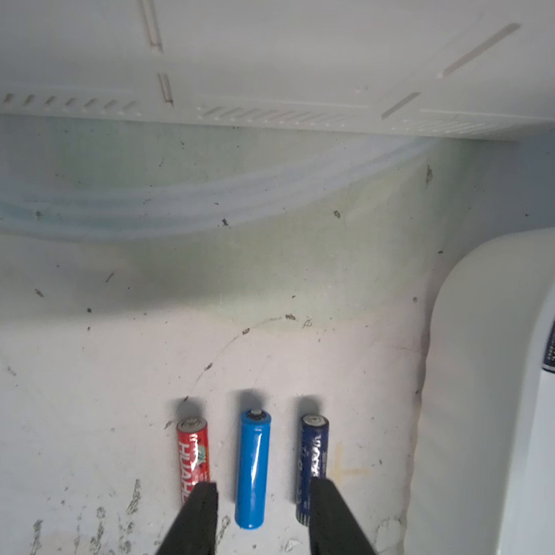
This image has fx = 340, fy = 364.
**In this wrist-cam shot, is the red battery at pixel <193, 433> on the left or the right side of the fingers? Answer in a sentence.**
Measured against the claw, the red battery at pixel <193, 433> lies left.

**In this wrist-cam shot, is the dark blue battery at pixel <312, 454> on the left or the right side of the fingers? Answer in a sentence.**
Measured against the claw, the dark blue battery at pixel <312, 454> lies right.

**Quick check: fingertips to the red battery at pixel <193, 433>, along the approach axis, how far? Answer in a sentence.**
The red battery at pixel <193, 433> lies ahead of the gripper tips, along the gripper axis, by 41 mm.

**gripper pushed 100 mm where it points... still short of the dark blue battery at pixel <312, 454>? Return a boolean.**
False

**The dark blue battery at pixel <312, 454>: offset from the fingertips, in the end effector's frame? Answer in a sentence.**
Using the gripper's own axes, the move from the fingertips to the dark blue battery at pixel <312, 454> is 22 mm to the right, 46 mm down and 44 mm forward.

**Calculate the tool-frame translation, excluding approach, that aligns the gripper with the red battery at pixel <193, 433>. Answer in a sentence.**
The in-plane displacement from the gripper axis to the red battery at pixel <193, 433> amounts to 30 mm to the left and 29 mm down.

